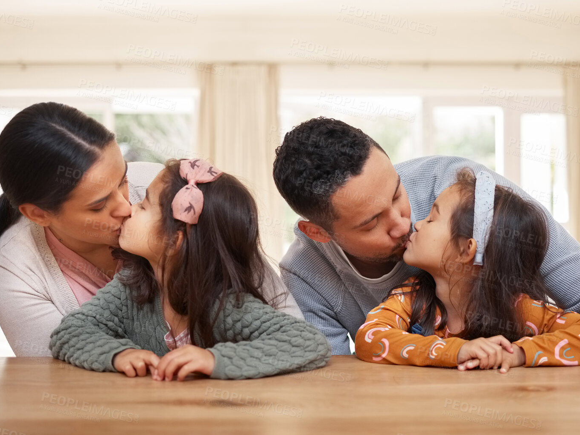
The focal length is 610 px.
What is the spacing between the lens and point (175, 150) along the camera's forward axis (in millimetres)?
7014

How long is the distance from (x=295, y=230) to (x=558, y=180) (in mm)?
5537

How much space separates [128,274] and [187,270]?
7.0 inches

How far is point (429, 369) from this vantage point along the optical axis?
3.62 feet

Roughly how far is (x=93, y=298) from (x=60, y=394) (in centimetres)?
38

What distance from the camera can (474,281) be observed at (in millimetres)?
1277

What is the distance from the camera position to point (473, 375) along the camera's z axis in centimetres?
103

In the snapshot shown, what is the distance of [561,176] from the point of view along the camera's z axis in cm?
639

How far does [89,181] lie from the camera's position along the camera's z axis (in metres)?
1.39

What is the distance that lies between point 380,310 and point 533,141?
19.0 ft

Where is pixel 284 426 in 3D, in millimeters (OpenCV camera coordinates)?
(-7, 266, 778)

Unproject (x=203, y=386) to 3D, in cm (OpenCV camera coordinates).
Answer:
(-14, 27, 99)

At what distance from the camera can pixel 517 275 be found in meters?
1.26

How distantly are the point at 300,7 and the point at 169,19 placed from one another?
1361mm

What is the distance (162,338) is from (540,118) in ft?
19.8

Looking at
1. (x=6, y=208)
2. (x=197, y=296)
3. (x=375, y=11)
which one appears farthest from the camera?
(x=375, y=11)

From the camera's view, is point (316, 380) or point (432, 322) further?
point (432, 322)

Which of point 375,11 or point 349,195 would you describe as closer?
point 349,195

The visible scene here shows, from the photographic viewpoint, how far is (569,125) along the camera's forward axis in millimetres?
6316

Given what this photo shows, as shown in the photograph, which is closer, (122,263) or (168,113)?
(122,263)

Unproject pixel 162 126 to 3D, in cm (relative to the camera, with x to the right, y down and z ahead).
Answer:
(-146, -104, 709)

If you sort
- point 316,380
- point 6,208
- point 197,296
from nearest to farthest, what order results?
point 316,380 < point 197,296 < point 6,208

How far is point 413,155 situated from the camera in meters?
6.70
